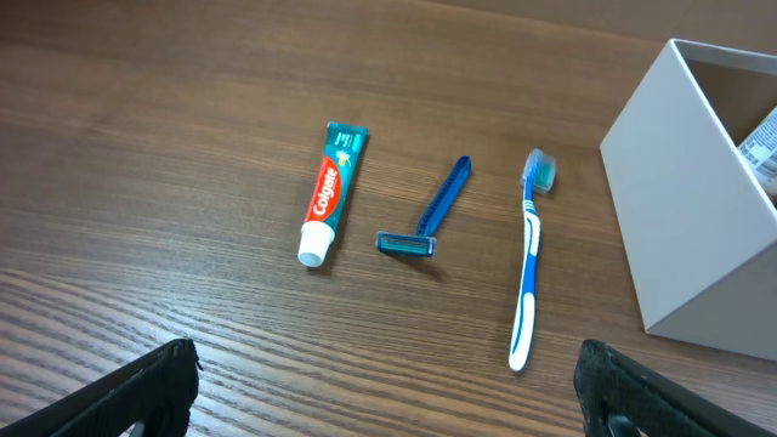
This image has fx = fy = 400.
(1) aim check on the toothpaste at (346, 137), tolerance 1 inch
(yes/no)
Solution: No.
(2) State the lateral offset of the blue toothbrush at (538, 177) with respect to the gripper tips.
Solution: Right 4.6 inches.
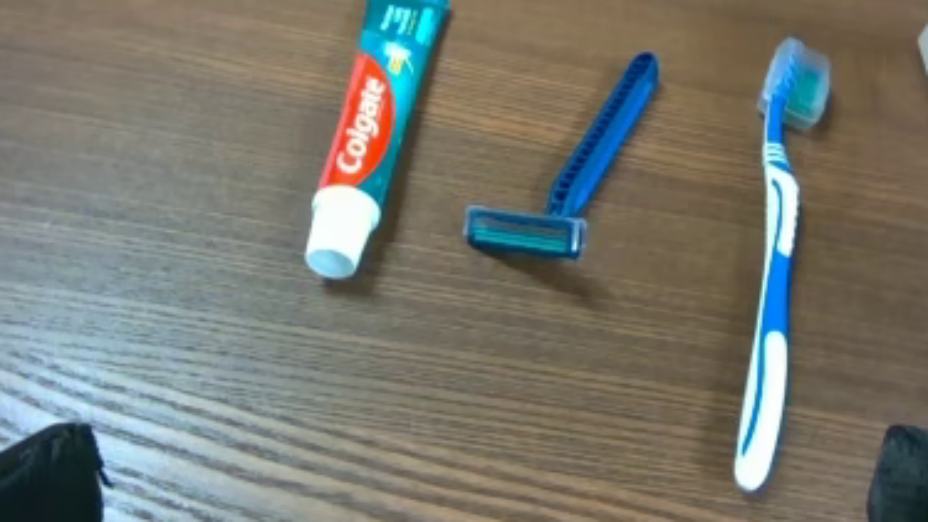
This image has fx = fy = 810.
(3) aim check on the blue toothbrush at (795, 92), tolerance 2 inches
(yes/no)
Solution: No.
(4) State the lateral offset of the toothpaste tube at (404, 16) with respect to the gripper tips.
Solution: Left 1.4 inches.
